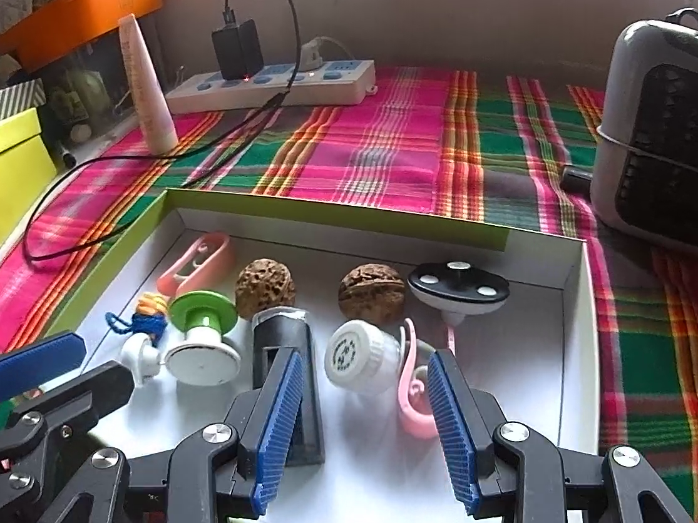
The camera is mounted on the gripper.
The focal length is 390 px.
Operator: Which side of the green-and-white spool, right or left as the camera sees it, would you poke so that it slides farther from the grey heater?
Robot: Right.
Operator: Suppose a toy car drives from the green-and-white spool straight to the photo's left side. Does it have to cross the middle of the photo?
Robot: No.
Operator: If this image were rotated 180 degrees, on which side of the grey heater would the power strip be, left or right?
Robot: Right.
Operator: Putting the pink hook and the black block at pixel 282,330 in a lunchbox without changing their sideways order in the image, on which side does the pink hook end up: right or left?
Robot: Right.
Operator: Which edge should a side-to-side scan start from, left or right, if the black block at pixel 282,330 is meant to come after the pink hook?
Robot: Right.
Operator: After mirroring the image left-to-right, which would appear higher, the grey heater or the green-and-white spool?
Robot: The grey heater.
